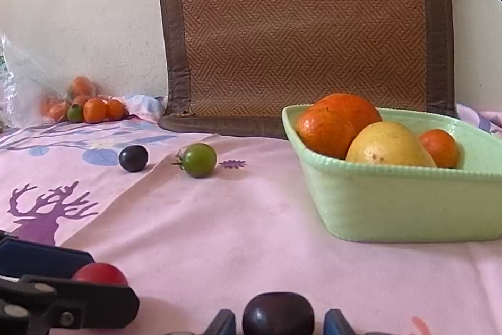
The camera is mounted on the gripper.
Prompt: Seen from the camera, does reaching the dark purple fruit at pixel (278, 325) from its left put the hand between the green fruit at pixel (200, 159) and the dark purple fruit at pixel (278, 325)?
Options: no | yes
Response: yes

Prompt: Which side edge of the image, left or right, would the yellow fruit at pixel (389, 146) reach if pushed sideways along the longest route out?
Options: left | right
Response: left

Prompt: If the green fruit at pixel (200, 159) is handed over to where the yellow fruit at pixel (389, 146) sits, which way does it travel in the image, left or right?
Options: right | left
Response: right

